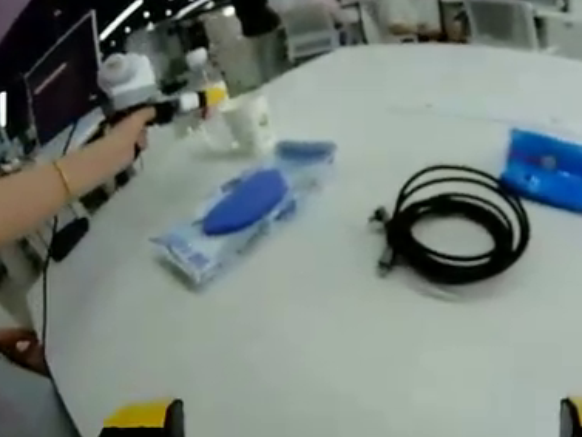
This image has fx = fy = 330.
Looking at the spot at (354, 119) and the tabletop located at (485, 405), the one further back is the spot at (354, 119).
Looking at the spot at (483, 76) and the spot at (431, 406), the one further back is the spot at (483, 76).
Looking at the spot at (206, 173) and the spot at (263, 57), the one further back is the spot at (263, 57).
Looking at the spot at (439, 278) and the spot at (332, 115), the one further back is the spot at (332, 115).
